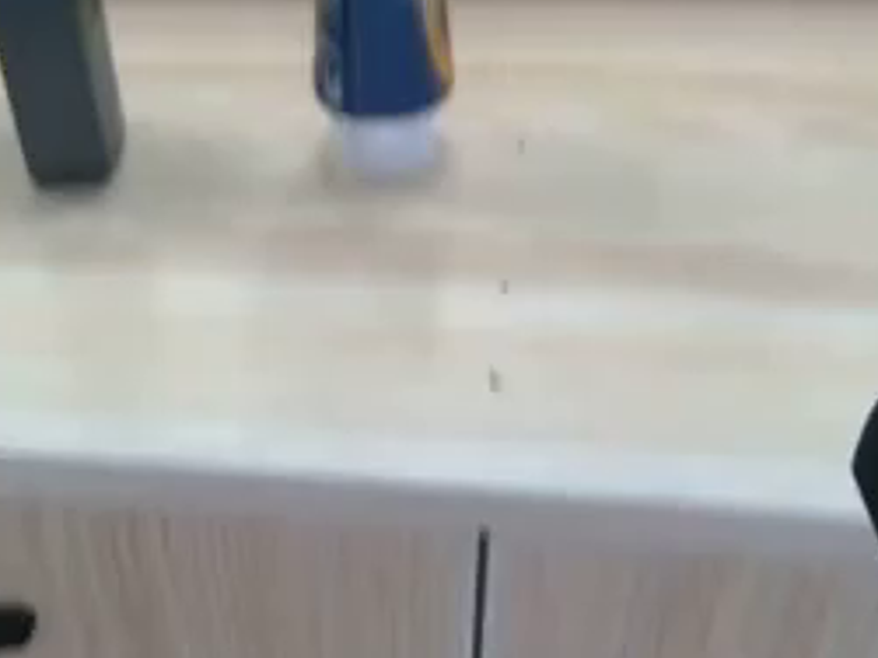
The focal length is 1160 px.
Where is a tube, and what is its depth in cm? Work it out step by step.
Position in the image: (379, 1)
Edge pixels: (316, 22), (449, 22)
Size in pixels = 449 - 316 = 133 px
Actual size ≈ 5.0 cm
Distance from the camera = focal length · actual size / size in pixels = 1160 · 5.0 / 133 = 43.6 cm
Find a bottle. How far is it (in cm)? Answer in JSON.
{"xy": [47, 54], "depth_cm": 44.2}
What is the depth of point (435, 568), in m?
0.37
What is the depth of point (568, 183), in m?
0.47
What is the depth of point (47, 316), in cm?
42.9
